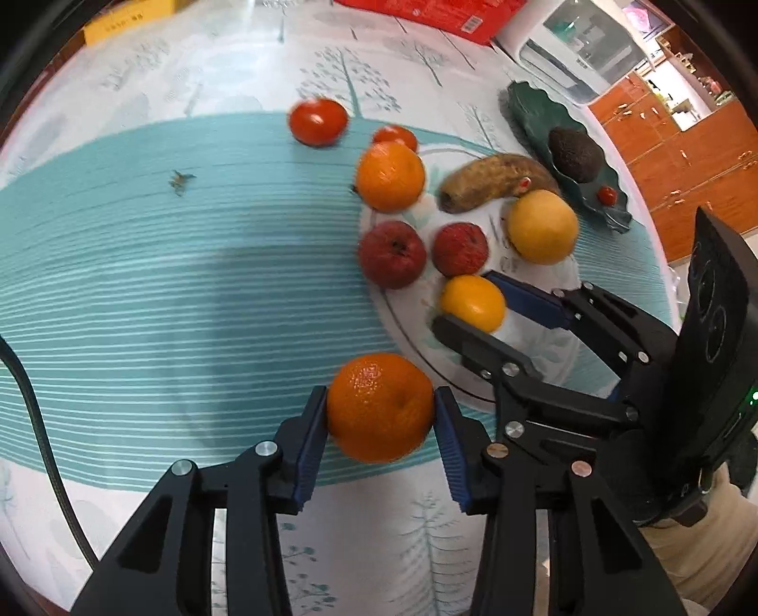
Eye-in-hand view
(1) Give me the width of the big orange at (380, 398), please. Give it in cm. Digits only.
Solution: 4.0
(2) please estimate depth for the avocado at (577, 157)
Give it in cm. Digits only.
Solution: 20.6
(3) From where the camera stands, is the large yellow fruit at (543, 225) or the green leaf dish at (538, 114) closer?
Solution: large yellow fruit
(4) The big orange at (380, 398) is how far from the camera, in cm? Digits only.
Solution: 10.0
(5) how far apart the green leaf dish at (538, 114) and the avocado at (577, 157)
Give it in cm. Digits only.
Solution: 13.1
